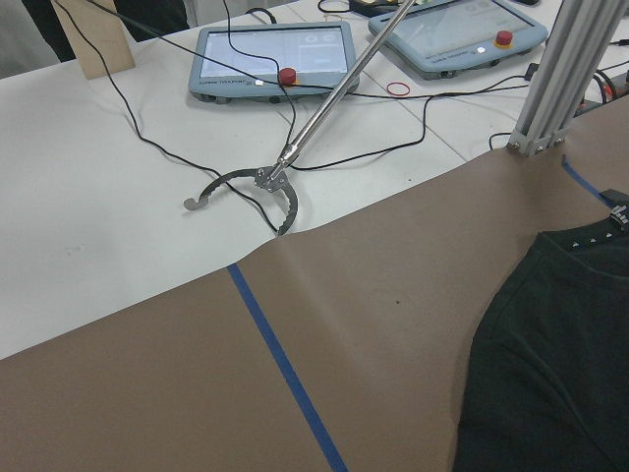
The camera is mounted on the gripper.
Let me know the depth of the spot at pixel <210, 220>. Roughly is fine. I'd estimate 25in.
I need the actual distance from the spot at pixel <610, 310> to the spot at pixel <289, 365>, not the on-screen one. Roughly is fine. Around 12in.
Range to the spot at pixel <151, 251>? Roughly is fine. Close to 23in.
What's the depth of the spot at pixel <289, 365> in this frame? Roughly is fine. The depth is 15in.
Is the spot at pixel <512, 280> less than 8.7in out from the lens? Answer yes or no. No
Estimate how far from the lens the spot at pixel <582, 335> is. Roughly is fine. I'd estimate 16in.
